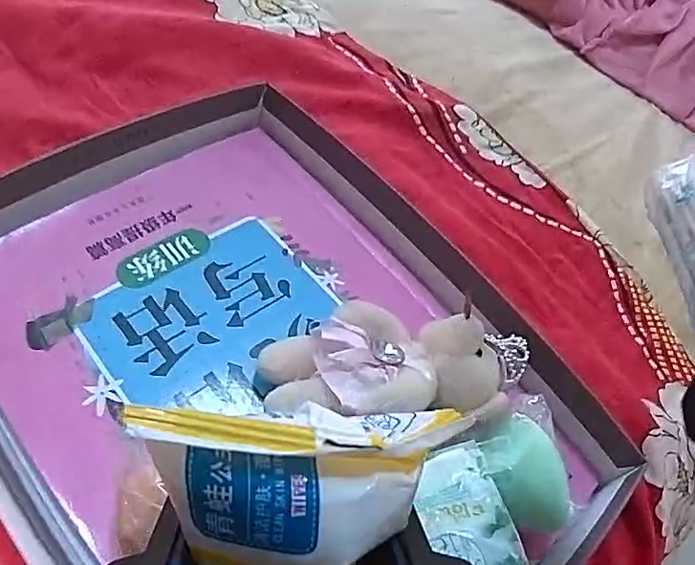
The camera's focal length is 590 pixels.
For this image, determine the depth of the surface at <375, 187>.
31.6 centimeters
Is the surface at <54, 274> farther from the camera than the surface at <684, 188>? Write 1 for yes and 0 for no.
1
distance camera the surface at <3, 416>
21.2 centimeters
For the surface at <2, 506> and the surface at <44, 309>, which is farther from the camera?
the surface at <44, 309>
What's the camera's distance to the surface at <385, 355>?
24.0 centimeters
